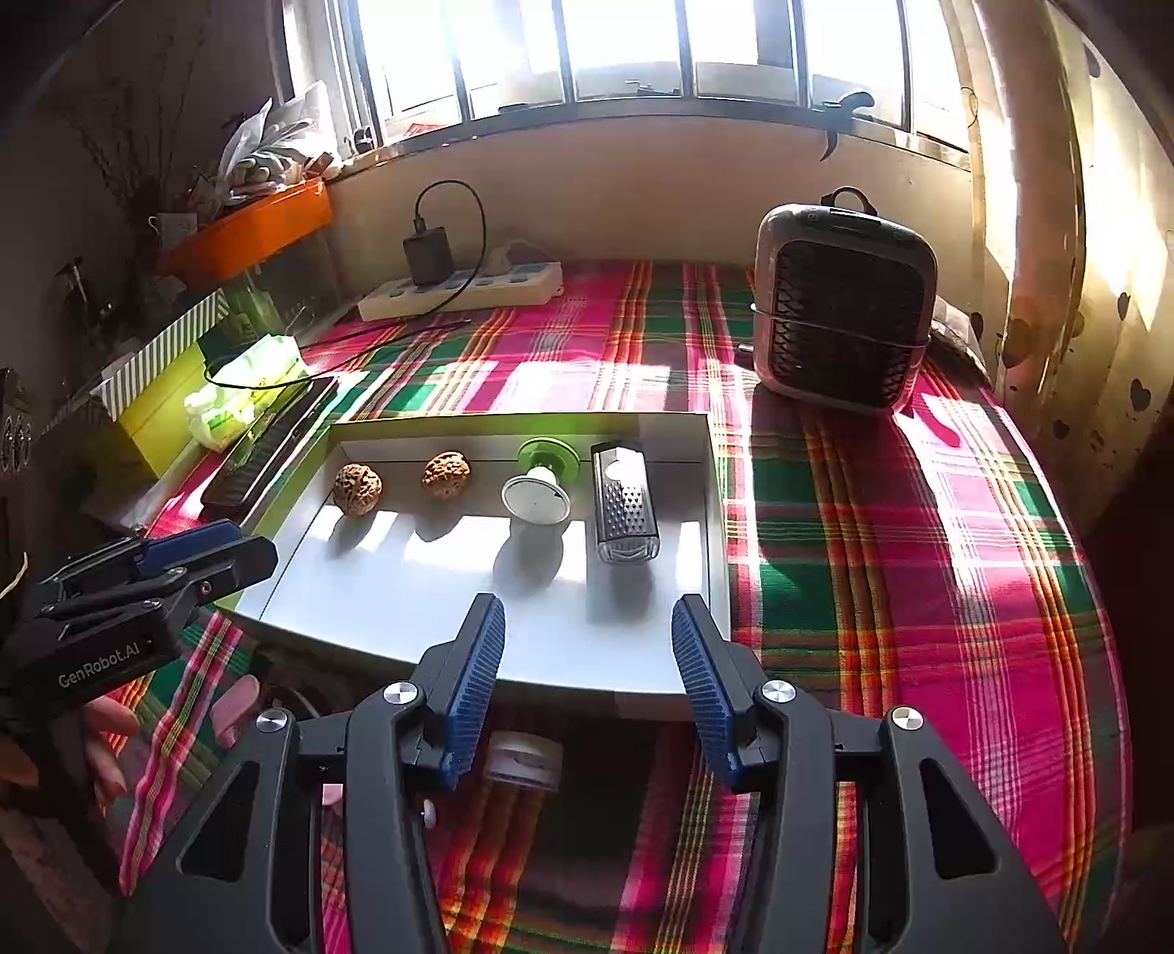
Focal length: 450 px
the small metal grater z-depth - 205 millimetres
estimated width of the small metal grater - 26 millimetres
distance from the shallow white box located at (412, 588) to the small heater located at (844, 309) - 287 millimetres
